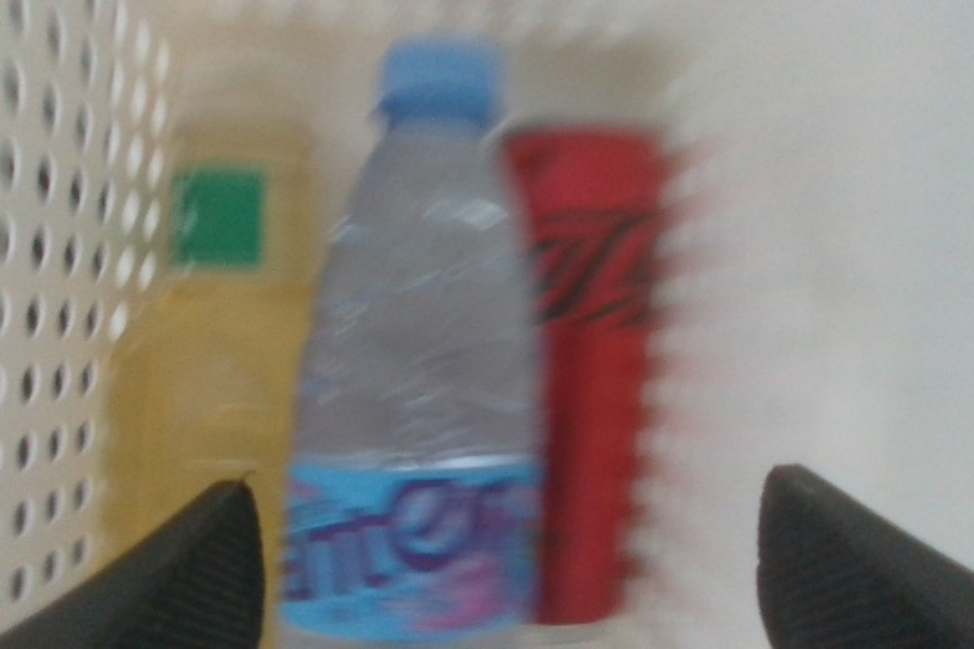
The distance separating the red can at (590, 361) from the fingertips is 5.0 in.
